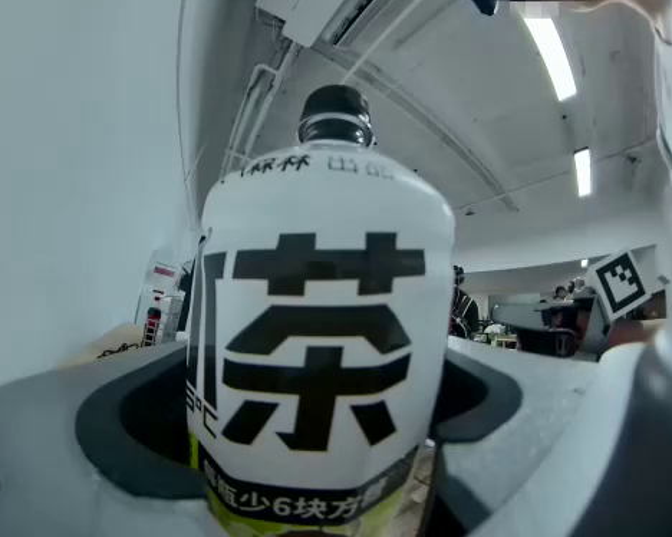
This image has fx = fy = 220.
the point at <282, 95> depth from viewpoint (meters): 2.329
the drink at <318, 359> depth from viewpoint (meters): 0.076
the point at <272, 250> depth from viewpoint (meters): 0.078
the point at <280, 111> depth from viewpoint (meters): 2.618
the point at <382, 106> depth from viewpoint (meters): 2.405
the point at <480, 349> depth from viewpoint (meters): 0.106
